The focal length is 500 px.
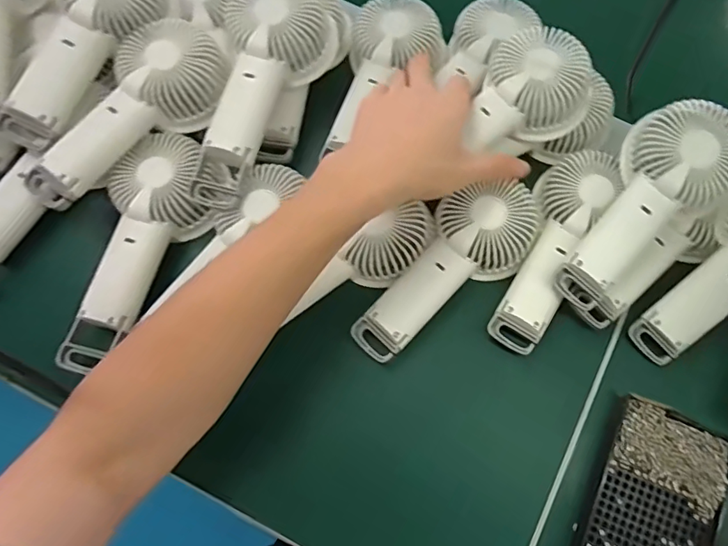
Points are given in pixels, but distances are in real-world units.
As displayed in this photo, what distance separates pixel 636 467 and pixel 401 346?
0.195 metres

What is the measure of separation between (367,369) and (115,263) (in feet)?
0.702

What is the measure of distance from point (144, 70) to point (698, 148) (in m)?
0.426

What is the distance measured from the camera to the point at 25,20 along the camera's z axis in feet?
1.521

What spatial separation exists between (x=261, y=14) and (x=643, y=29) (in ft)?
2.345

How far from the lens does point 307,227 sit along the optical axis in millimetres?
307

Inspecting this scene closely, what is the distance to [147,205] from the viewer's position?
1.420 ft

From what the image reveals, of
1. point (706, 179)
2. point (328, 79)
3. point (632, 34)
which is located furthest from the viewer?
point (632, 34)

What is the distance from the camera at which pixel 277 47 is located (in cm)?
41.7

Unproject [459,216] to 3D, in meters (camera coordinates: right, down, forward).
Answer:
(0.078, -0.045, 0.393)

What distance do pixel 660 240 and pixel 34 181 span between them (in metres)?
0.492

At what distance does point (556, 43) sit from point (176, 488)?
1.923 feet

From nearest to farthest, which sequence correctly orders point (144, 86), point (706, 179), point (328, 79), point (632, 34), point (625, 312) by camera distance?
point (706, 179) < point (625, 312) < point (144, 86) < point (328, 79) < point (632, 34)

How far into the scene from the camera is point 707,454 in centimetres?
33.3

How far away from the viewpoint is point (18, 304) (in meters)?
0.493

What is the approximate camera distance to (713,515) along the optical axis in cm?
32.4

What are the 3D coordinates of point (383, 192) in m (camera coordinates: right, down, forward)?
(0.014, -0.049, 0.308)

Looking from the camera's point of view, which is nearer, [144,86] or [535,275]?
[535,275]

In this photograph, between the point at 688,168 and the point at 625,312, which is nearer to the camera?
the point at 688,168

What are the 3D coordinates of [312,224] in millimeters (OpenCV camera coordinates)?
(-27, -29, 307)

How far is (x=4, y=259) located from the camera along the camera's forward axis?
0.464 m

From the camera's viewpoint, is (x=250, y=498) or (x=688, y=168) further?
(x=250, y=498)

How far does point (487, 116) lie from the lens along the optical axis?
1.252 feet
